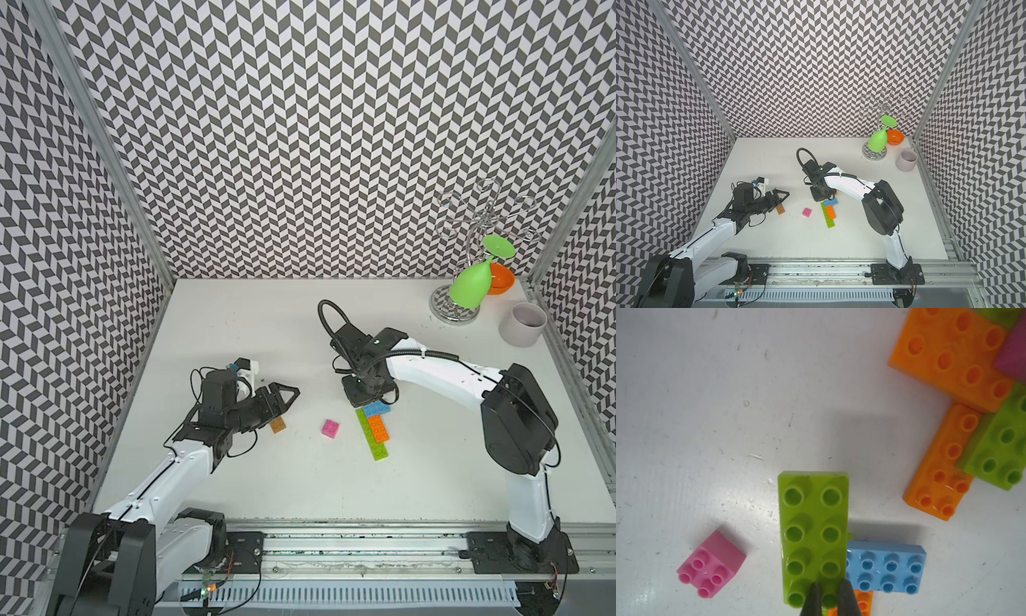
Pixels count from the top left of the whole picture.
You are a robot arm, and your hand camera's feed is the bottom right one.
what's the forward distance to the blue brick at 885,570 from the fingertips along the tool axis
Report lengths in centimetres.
~3.0 centimetres.

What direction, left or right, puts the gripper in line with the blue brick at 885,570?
Right.

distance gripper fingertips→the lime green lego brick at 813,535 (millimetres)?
~29 millimetres.

